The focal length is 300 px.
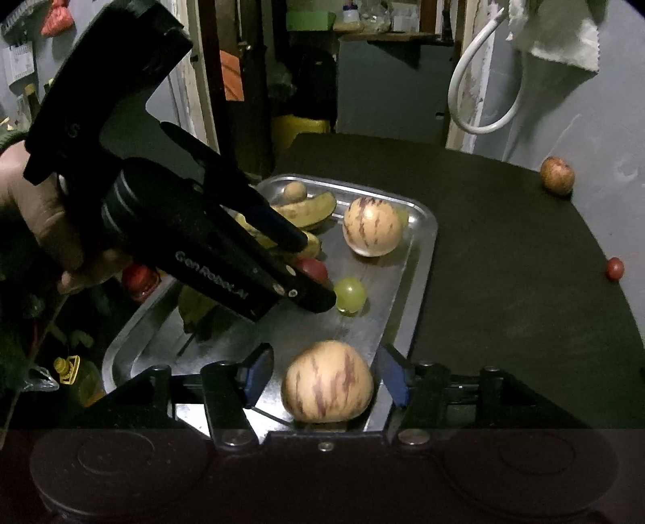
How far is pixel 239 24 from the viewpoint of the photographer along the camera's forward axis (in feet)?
3.40

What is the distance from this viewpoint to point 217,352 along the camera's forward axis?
0.22 metres

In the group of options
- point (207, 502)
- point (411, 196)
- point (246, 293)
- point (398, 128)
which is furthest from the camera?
point (398, 128)

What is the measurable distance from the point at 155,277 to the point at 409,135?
114.5cm

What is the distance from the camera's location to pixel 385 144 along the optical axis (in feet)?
1.50

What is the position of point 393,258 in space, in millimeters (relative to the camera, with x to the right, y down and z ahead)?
(64, -18, 282)

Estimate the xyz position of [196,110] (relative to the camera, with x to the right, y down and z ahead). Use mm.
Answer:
(-378, -486, 723)

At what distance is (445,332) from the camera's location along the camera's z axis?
230 millimetres

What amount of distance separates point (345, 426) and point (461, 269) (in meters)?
0.19

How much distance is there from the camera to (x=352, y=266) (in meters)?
0.28

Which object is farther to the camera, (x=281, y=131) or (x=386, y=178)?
(x=281, y=131)

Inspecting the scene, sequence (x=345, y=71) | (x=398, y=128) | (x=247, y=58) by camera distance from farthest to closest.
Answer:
(x=247, y=58)
(x=398, y=128)
(x=345, y=71)

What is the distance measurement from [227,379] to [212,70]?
0.94m

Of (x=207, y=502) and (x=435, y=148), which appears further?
(x=435, y=148)

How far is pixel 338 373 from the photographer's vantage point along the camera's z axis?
0.14 m

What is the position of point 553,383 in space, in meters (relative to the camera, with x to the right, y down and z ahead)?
(0.191, 0.089, 0.189)

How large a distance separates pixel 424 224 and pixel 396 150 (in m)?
0.21

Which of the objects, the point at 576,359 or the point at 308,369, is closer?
the point at 308,369

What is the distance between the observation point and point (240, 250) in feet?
0.42

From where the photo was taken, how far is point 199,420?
0.545 feet

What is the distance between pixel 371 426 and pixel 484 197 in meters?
0.34

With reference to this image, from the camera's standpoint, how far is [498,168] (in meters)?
0.43

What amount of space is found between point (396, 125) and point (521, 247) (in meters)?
0.94
